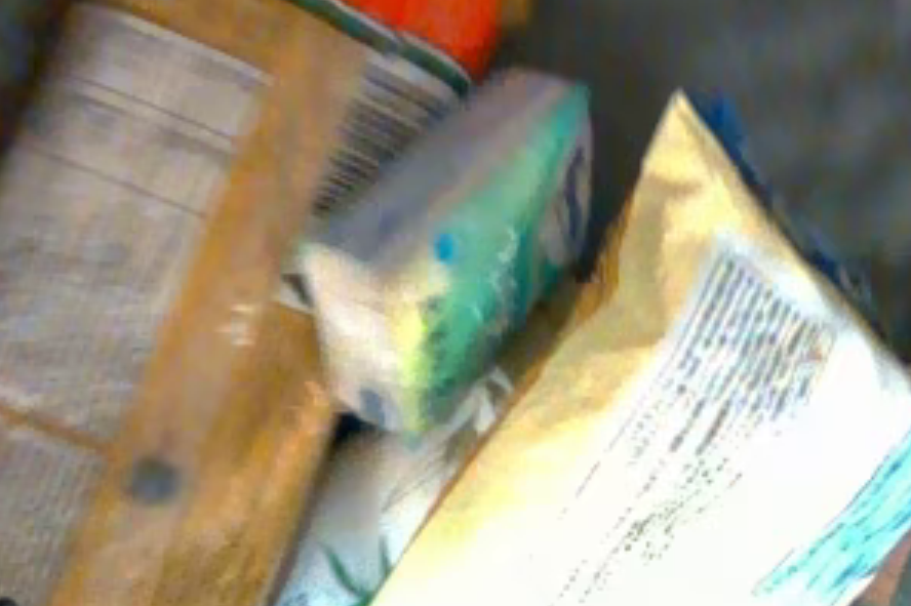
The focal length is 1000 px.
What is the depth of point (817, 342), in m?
0.191
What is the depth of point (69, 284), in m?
0.191
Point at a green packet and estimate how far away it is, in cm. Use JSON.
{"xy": [435, 263], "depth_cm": 18.3}
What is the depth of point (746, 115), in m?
0.272
